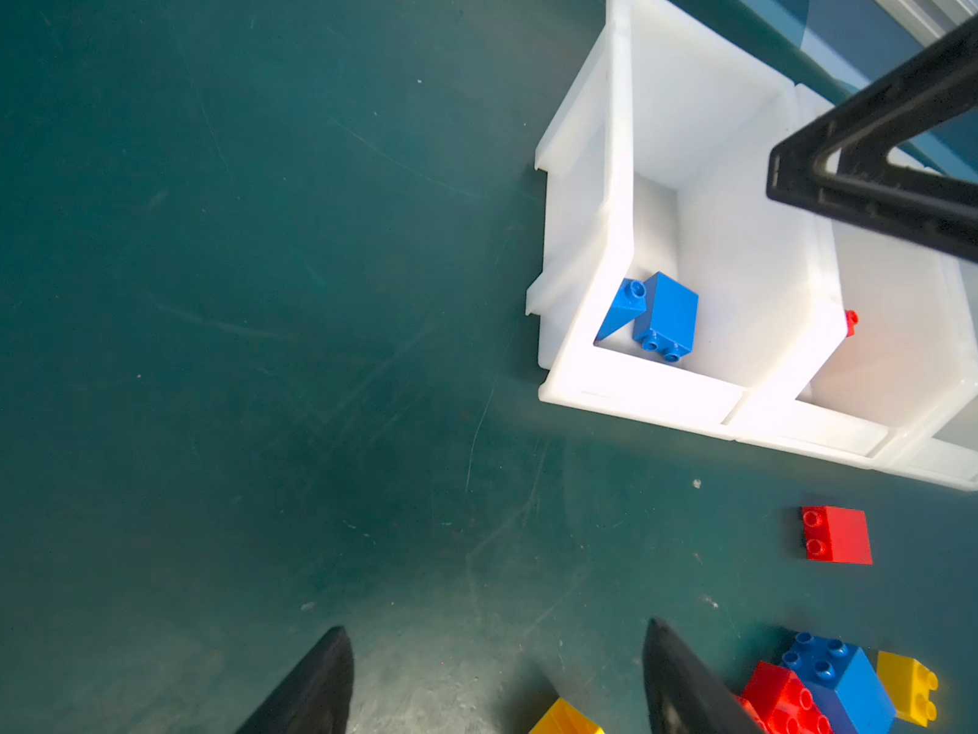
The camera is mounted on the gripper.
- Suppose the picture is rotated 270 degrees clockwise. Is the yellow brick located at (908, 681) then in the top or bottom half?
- top
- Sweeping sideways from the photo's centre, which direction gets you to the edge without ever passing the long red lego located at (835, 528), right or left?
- left
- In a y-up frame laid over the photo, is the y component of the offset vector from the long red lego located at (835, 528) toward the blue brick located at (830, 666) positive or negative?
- negative
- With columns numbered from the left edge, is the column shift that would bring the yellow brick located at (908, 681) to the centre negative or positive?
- negative
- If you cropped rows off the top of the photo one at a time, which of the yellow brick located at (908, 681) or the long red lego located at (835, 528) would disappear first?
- the long red lego
